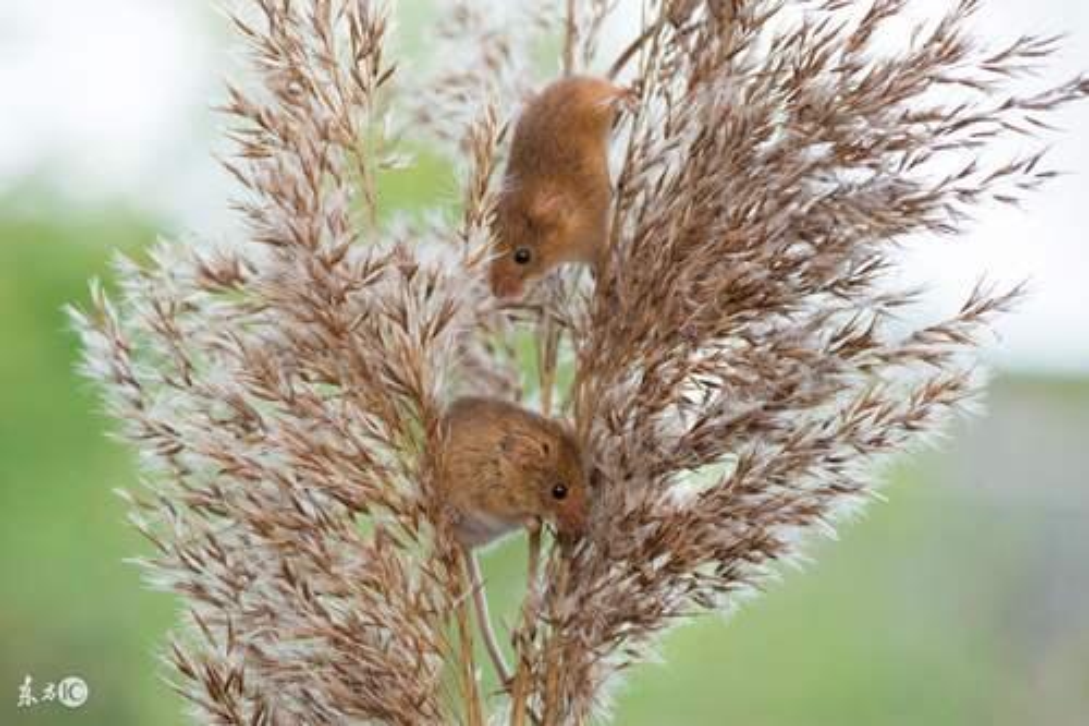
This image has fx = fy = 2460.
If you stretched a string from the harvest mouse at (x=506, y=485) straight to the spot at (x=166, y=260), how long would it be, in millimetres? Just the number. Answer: 100
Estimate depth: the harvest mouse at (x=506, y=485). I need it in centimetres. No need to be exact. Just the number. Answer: 61
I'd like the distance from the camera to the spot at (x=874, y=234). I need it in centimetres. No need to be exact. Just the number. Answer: 58
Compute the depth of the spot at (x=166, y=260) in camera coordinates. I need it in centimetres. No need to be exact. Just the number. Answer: 60
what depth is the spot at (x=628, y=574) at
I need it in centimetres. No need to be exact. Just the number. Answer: 59
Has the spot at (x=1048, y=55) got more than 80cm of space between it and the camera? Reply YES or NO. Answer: NO
